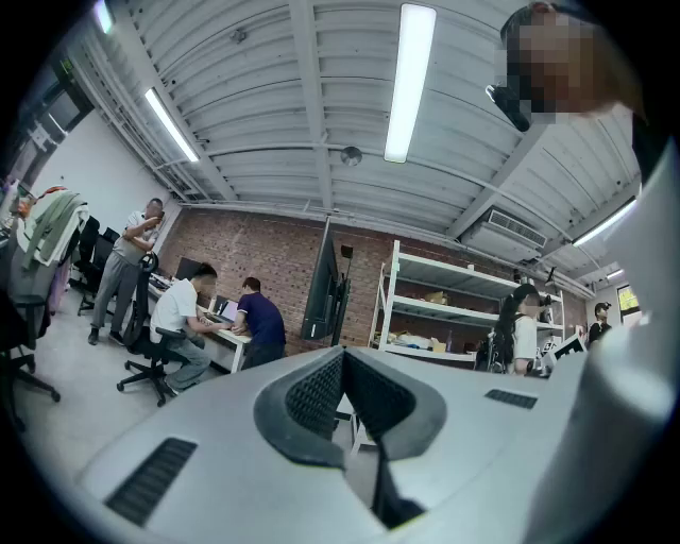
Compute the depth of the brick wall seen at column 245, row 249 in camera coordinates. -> Approx. 2.36 meters.
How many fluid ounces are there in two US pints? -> There are 32 US fluid ounces in two US pints.
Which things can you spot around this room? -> There are several people, office chairs, a desk with a laptop, a large screen, white shelves, clothes on the left, ceiling lights and an air conditioning unit.
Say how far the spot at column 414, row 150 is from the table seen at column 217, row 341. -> Approx. 3.44 meters.
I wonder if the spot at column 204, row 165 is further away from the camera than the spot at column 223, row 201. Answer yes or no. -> No.
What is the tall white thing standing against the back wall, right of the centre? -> It is a shelving unit with a few items on its shelves.
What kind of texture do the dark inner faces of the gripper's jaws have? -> They have a textured, grid-like pattern of small bumps or dimples.
